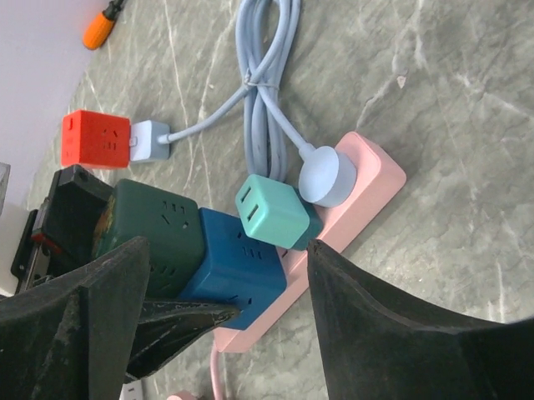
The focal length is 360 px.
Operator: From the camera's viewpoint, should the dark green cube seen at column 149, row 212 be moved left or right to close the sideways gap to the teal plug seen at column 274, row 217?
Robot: Right
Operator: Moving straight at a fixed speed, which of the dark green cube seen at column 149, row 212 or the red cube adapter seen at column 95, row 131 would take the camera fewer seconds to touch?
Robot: The dark green cube
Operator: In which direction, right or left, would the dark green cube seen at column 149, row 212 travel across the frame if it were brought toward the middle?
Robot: Right
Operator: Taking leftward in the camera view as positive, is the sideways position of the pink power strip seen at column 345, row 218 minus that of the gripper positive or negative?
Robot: Negative
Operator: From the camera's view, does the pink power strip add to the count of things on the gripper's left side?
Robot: No
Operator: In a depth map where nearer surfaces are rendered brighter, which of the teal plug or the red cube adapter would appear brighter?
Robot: The teal plug
